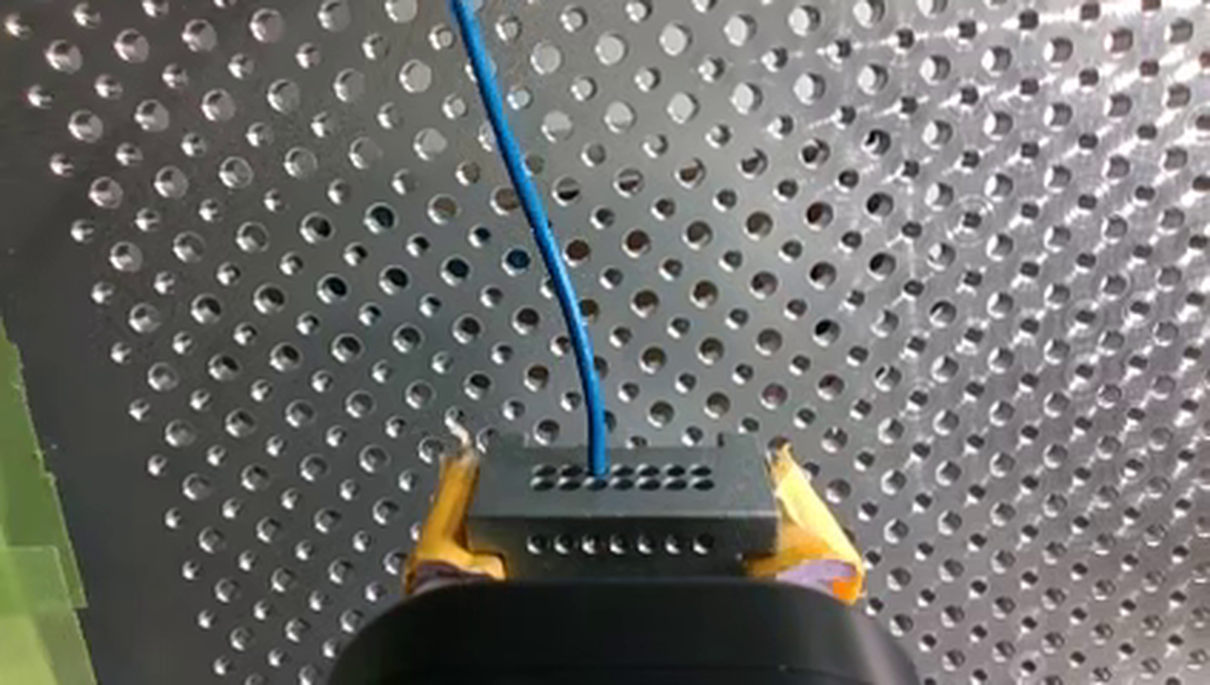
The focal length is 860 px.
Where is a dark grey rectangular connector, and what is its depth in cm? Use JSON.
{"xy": [666, 520], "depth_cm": 12.1}
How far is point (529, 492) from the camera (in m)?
0.13
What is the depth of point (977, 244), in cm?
29.0
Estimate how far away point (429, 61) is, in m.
0.26
